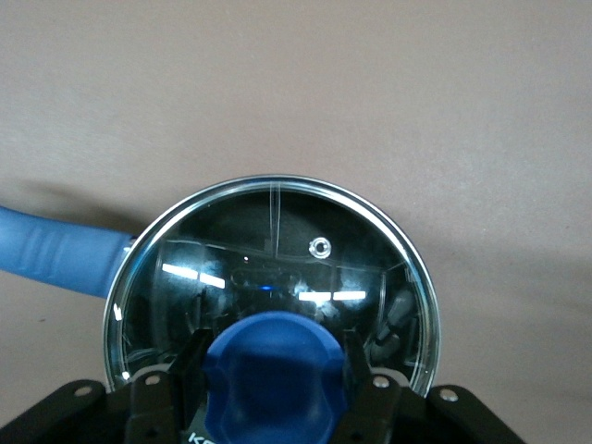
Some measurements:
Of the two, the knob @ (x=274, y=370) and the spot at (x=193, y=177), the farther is the spot at (x=193, y=177).
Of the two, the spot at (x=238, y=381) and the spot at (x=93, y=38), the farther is the spot at (x=93, y=38).
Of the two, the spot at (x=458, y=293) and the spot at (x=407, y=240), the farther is the spot at (x=458, y=293).
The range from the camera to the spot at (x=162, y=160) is 26.2 centimeters.
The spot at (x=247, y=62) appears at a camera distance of 26.1 centimeters.
